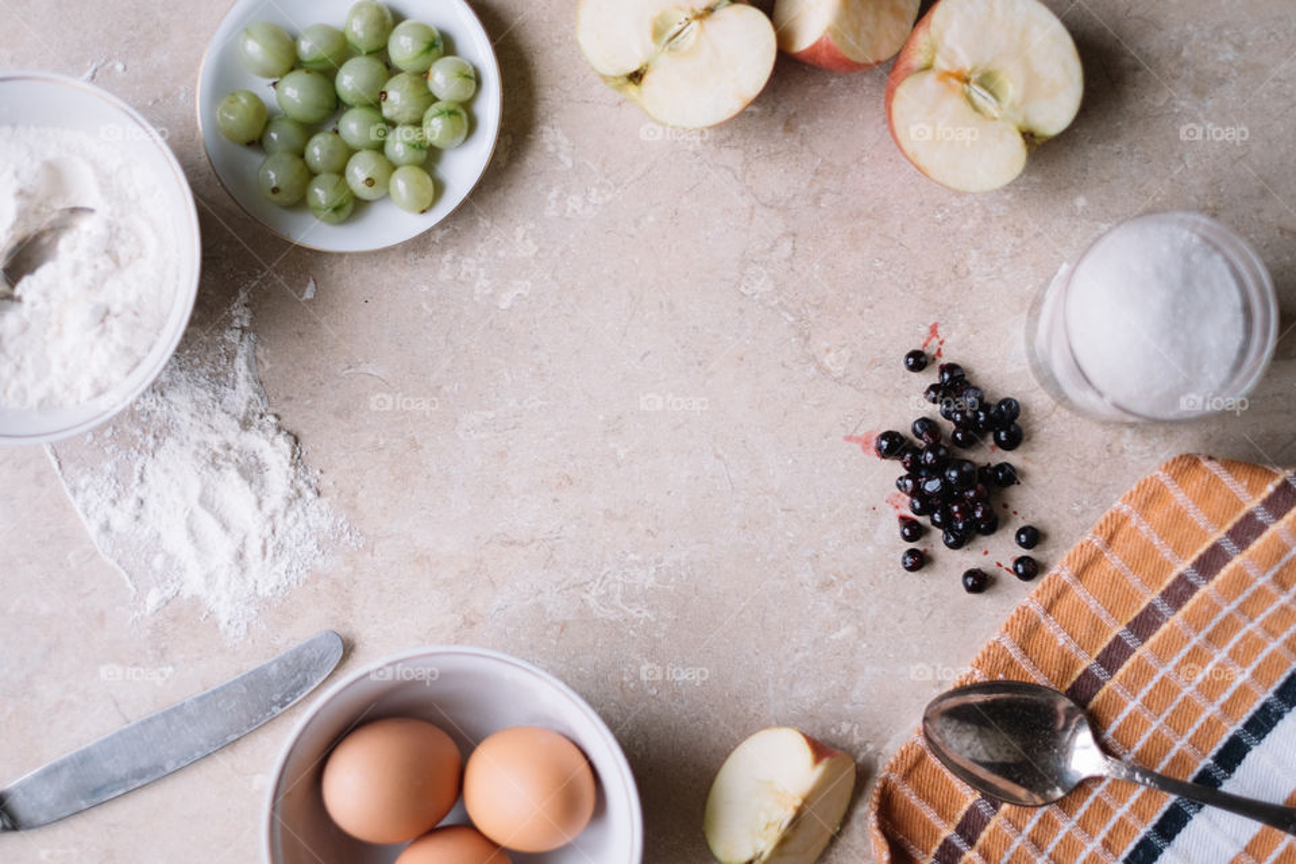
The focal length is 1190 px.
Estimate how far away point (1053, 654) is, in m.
0.431
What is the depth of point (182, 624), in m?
0.450
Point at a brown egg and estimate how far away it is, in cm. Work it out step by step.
Location: (392, 779)
Edge pixels: (324, 807), (458, 752)
Size in pixels = √((458 - 324)² + (807 - 752)²) = 145 px
Physical size ≈ 4.7 cm
Depth = focal length · physical size / size in pixels = 1190 · 4.7 / 145 = 38.6 cm
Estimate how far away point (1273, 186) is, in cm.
44.3
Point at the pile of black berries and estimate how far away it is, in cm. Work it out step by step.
Location: (955, 474)
Edge pixels: (944, 363), (971, 590)
Size in pixels = √((971 - 944)² + (590 - 363)²) = 229 px
Physical size ≈ 8.4 cm
Depth = focal length · physical size / size in pixels = 1190 · 8.4 / 229 = 43.7 cm
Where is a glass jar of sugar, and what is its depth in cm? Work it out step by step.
Location: (1156, 323)
Edge pixels: (1029, 355), (1272, 290)
Size in pixels = √((1272 - 1029)² + (355 - 290)²) = 252 px
Physical size ≈ 8.7 cm
Depth = focal length · physical size / size in pixels = 1190 · 8.7 / 252 = 41.1 cm
